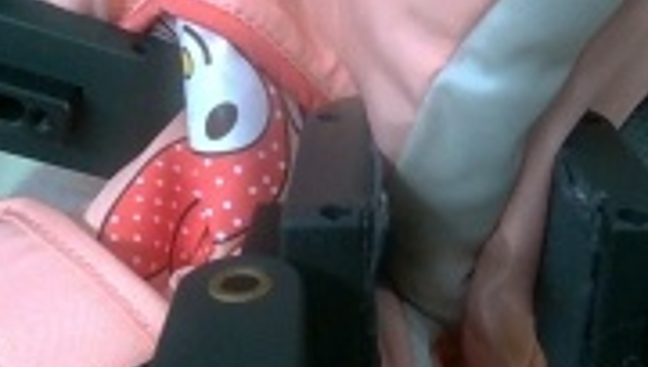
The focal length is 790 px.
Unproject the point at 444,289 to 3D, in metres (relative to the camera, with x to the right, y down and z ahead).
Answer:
(0.015, 0.013, 0.094)

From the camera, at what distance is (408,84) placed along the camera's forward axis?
0.082 meters

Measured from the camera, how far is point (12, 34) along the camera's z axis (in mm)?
113

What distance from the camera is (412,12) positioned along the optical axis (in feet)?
0.262

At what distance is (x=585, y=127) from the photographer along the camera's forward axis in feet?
0.296

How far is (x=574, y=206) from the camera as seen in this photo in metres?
0.078

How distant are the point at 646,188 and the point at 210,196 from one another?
50 mm

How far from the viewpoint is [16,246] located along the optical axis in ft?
0.307

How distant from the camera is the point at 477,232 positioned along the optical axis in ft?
0.295

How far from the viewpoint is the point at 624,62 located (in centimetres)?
9.1

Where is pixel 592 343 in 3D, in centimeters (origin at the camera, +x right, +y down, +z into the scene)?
(2.6, 1.5, 7.5)

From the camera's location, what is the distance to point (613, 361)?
2.98 inches

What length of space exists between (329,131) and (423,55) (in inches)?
0.60

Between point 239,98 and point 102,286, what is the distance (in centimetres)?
2.8

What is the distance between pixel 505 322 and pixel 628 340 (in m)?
0.021

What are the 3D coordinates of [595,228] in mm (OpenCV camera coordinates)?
(26, 4, 73)
